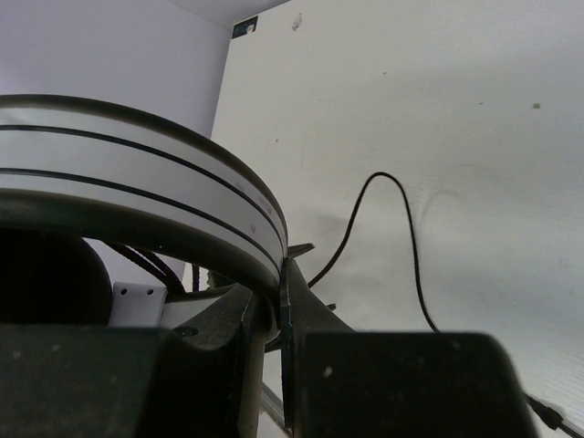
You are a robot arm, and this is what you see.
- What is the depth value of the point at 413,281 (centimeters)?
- About 43.0 centimeters from the camera.
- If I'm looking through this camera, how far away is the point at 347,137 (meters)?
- Its depth is about 0.537 meters.
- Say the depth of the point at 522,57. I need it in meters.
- Roughly 0.362 meters from the viewpoint.
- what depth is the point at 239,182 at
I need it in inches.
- 3.9 inches or so.
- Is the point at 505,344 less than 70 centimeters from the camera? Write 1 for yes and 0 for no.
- 1
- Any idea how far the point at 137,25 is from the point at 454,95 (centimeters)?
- I get 69.0 centimeters.
